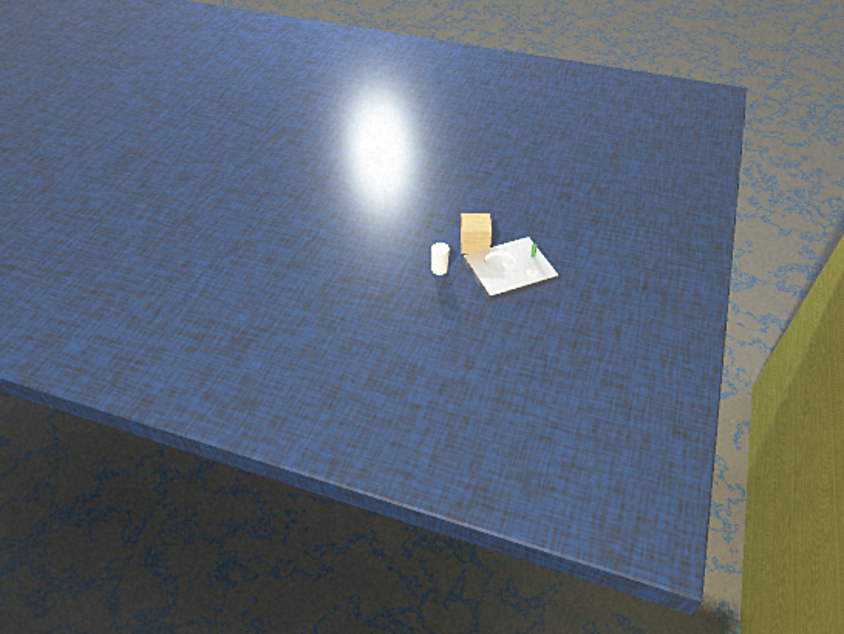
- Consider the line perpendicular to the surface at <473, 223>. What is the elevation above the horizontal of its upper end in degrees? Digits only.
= 89
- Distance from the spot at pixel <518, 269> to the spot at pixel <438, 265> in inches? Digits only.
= 3
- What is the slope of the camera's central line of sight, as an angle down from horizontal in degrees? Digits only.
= 46
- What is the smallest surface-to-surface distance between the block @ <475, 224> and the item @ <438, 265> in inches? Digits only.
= 1
